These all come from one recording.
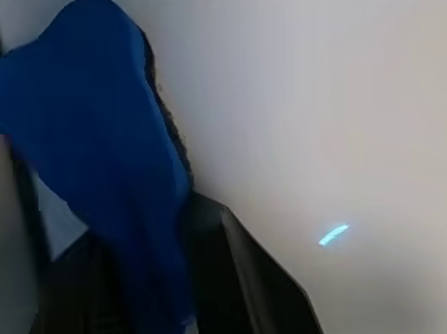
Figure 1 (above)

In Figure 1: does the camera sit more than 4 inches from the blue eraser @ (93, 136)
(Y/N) Y
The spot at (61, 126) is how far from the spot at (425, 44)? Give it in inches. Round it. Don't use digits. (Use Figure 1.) three inches
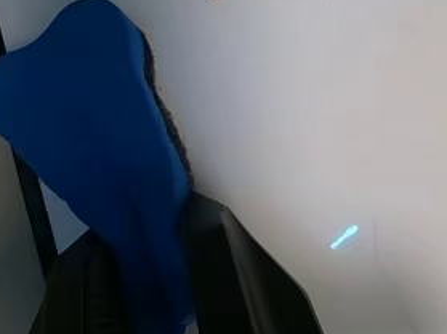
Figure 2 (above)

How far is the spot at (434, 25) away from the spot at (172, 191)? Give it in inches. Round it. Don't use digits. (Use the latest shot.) three inches
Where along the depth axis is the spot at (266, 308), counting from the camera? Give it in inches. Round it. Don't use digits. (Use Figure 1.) four inches
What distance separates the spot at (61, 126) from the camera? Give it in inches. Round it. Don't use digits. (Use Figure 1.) five inches
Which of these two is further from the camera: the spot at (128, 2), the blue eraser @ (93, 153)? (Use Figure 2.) the spot at (128, 2)
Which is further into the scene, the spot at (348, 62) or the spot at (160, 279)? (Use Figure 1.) the spot at (348, 62)
